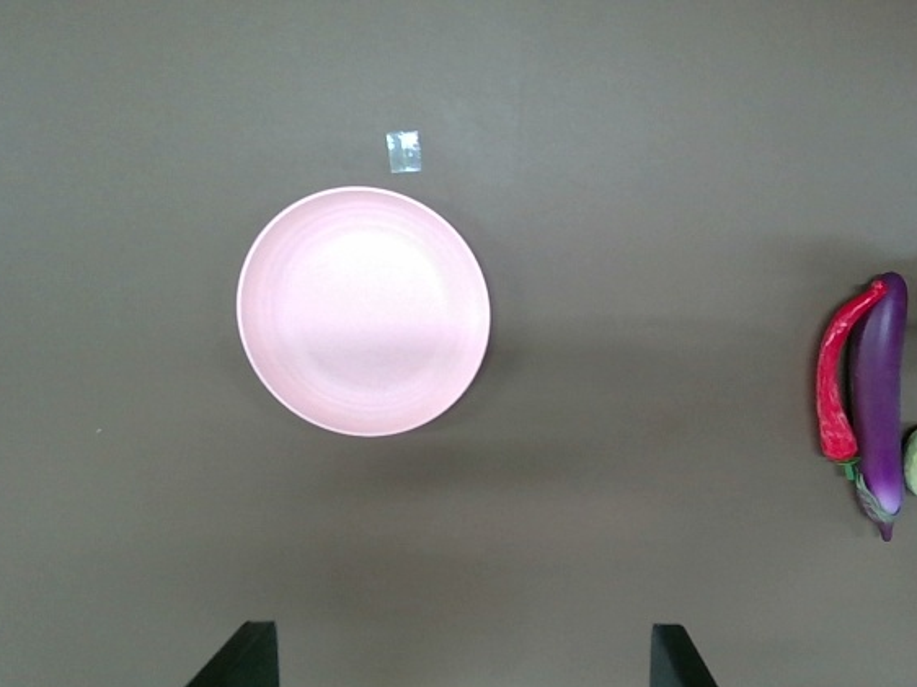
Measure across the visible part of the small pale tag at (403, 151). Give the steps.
Real span ≈ 3.2 cm
Edges: (403, 131), (403, 173)
Apparent span = 173 − 131 = 42 px
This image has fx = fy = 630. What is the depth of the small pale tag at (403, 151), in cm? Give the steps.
Depth = focal length × real span ÷ apparent span = 630 × 3.2 ÷ 42 = 48.0 cm
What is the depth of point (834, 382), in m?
0.55
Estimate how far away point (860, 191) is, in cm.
52.2
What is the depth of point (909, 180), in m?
0.52
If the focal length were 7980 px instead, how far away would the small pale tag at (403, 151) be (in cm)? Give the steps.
Depth = focal length × real span ÷ apparent span = 7980 × 3.2 ÷ 42 = 608.0 cm
